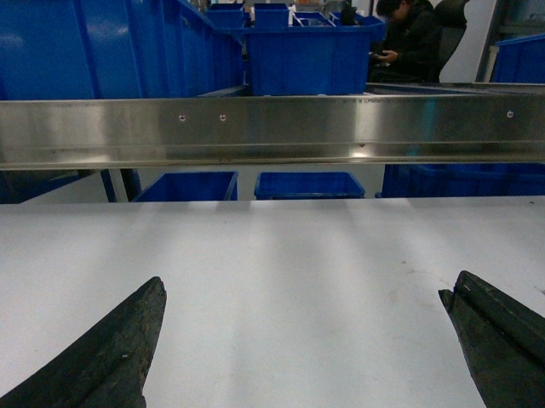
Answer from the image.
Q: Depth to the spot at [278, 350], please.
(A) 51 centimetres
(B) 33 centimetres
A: B
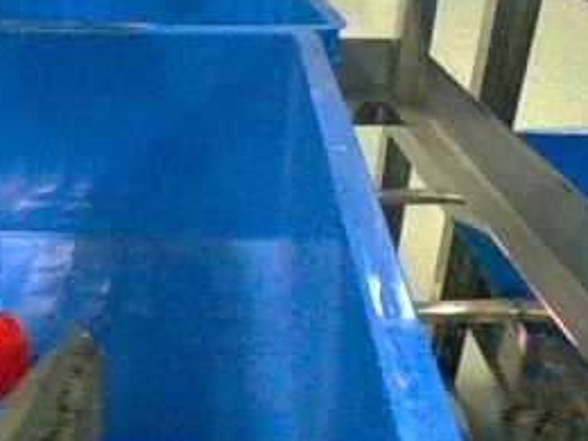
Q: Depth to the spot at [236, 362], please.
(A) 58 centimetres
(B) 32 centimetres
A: A
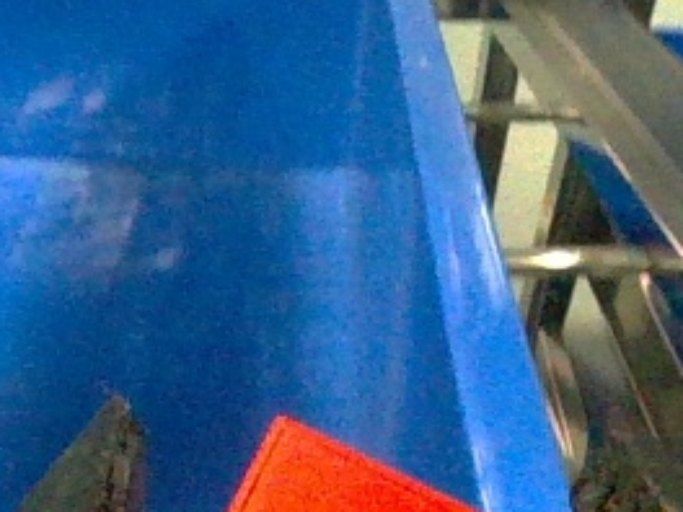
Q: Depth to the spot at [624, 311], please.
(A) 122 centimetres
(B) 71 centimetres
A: A
